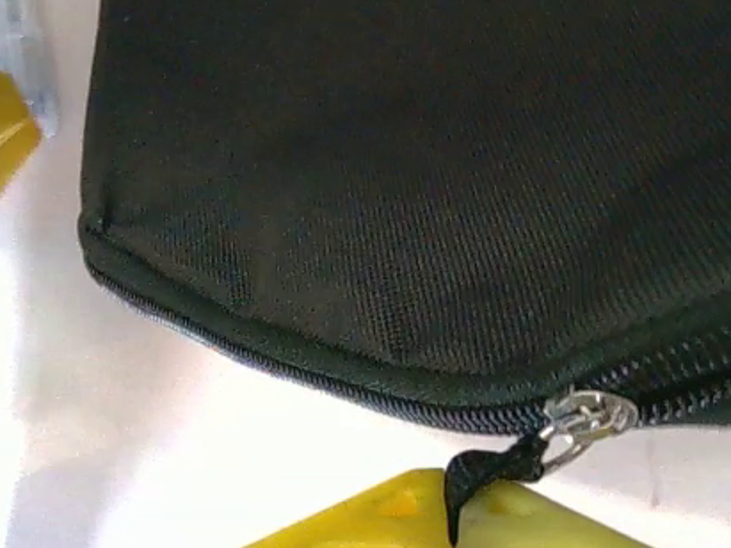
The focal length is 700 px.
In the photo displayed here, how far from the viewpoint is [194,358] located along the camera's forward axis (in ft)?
1.014

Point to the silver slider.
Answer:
[589,410]

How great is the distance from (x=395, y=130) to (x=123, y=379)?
8.42 inches

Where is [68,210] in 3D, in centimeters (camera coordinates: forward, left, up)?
(35.4, 14.3, 3.1)

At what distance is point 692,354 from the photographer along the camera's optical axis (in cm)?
11.7

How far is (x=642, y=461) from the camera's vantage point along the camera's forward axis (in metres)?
0.192

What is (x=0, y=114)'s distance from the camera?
20.9 centimetres

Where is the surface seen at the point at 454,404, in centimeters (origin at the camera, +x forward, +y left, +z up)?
(14.0, -1.8, -2.6)

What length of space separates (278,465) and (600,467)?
13.5cm

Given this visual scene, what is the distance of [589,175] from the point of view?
0.521 ft

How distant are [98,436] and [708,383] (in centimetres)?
31.8

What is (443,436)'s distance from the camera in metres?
0.234

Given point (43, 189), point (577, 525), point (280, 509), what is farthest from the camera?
point (43, 189)

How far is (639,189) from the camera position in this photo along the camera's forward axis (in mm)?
150

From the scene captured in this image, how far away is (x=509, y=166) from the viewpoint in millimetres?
171

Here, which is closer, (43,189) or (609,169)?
(609,169)

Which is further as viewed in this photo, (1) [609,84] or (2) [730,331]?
(1) [609,84]

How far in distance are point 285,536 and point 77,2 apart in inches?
12.59
